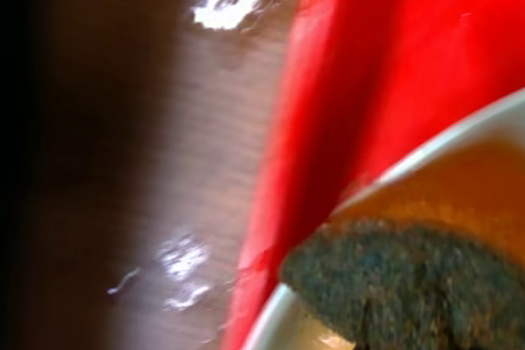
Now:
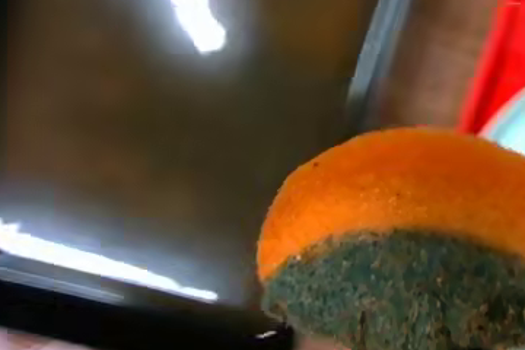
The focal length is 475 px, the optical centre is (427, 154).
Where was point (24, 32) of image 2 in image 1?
out of view
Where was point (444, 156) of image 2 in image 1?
moved
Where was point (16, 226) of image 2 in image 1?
out of view
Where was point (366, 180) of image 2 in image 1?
moved
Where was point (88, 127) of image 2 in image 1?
out of view
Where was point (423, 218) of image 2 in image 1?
moved
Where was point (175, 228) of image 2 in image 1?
out of view
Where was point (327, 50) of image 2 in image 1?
out of view
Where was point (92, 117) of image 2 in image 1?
out of view
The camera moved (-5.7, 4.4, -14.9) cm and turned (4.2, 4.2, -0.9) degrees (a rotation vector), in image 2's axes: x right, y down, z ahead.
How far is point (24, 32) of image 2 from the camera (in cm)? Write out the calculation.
Match in image 1: out of view, so can't triangulate
Depth ≈ 21.9 cm
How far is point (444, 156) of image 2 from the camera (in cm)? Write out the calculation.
Match in image 1: it moved, so can't triangulate
Depth ≈ 7.3 cm
